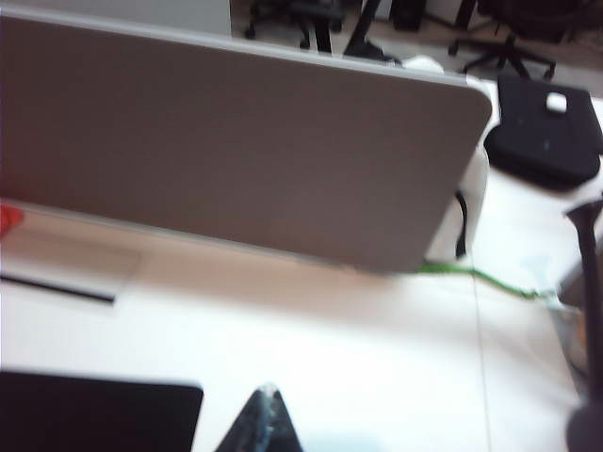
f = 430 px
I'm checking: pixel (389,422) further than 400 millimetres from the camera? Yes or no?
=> yes
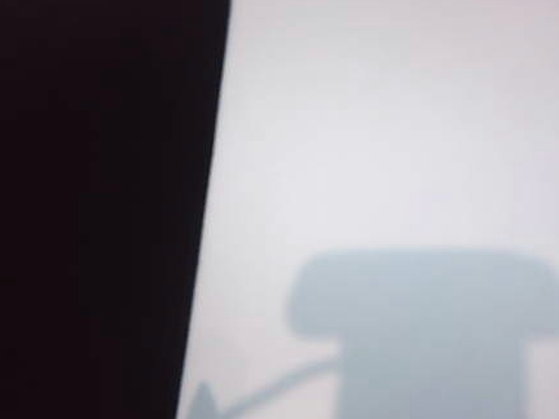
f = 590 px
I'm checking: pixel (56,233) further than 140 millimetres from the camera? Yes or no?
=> yes
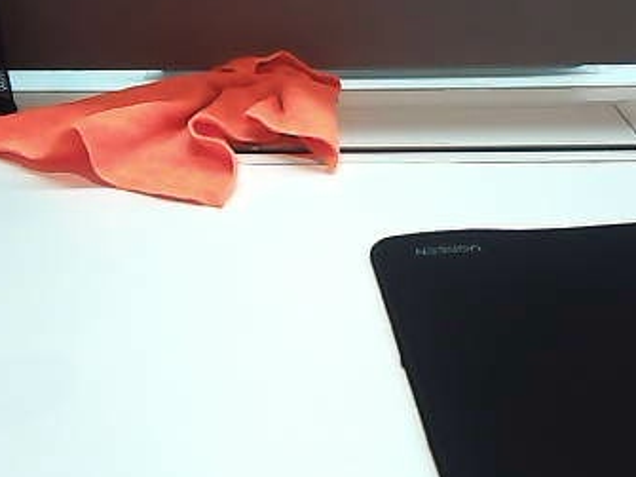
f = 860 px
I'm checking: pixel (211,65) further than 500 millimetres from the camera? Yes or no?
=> yes
